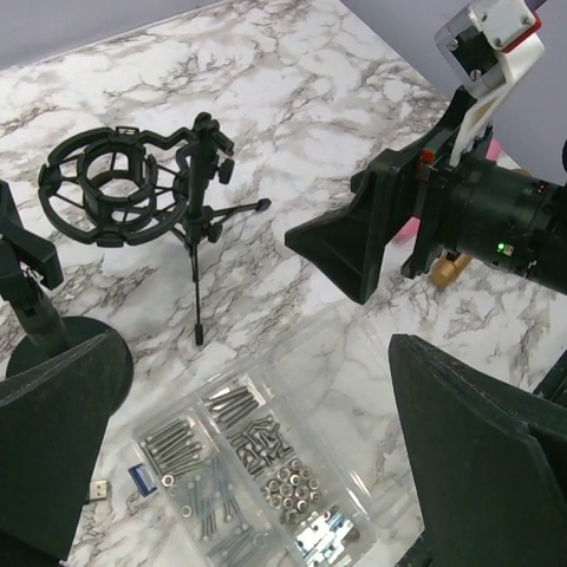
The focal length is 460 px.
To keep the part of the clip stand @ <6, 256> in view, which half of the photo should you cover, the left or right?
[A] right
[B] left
A
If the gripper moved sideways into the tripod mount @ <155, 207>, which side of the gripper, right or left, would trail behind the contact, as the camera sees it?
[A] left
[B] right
B
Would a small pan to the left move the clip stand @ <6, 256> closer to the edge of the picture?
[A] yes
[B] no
B
